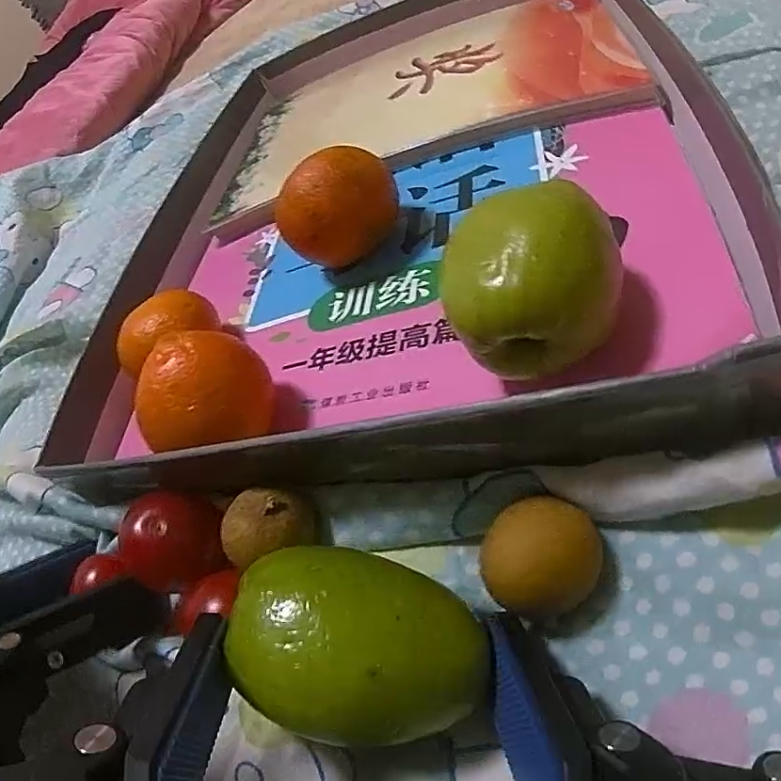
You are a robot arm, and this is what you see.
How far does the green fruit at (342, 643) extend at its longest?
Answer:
~52 millimetres.
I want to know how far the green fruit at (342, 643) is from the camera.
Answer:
~97 millimetres.
